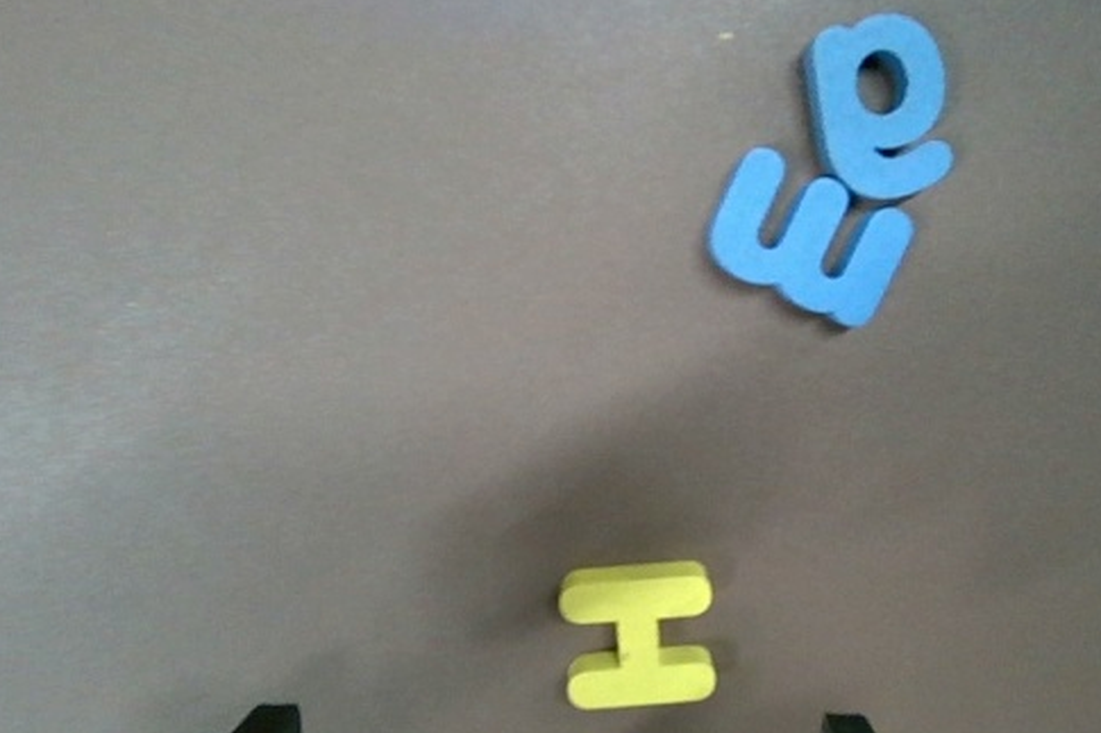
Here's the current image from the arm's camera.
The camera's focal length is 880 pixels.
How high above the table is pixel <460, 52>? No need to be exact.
Measured up from the table, pixel <460, 52> is at 0 cm.

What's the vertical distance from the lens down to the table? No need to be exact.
The camera is 18 cm above the table.

